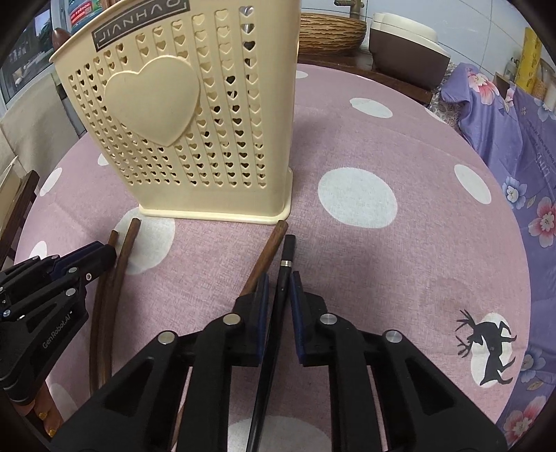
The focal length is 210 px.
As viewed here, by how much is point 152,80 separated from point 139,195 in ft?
0.344

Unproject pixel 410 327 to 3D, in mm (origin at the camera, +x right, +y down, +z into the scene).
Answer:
(86, 67, 108)

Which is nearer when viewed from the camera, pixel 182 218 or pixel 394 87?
pixel 182 218

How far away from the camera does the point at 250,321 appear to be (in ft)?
0.263

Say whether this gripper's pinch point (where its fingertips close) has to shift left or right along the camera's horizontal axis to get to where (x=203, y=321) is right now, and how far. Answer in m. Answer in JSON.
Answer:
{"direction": "left", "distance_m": 0.047}

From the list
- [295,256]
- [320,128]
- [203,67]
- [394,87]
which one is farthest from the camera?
[394,87]

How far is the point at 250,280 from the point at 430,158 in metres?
0.249

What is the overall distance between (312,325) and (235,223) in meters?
0.099

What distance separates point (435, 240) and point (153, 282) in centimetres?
22.1

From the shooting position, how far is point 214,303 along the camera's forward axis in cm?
12.2

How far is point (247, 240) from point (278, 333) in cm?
6.6

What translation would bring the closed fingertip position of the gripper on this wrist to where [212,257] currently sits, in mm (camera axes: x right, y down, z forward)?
(-46, -14, 11)

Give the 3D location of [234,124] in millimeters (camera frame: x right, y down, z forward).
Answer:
(-20, -46, 90)

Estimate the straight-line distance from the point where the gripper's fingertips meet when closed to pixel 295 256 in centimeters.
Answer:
2.1

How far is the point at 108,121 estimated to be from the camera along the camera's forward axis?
8.1cm

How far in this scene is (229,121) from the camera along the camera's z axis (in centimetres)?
8.8

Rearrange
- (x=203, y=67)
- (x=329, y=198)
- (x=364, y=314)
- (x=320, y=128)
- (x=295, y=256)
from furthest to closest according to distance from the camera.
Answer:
(x=320, y=128), (x=329, y=198), (x=295, y=256), (x=364, y=314), (x=203, y=67)

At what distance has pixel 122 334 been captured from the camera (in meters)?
0.104

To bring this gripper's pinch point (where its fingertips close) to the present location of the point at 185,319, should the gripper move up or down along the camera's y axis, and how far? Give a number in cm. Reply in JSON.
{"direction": "down", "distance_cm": 2.3}

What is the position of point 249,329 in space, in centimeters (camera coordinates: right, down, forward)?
(-1.2, 4.1, 7.6)

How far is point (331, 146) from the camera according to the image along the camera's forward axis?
20.7 centimetres

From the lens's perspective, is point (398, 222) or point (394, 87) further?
point (394, 87)

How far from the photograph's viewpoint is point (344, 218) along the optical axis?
0.513 ft

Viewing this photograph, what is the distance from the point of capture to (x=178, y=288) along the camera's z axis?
0.414 ft

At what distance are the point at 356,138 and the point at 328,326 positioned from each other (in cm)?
21.0

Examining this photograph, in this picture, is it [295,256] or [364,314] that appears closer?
[364,314]

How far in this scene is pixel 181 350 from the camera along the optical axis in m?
0.062
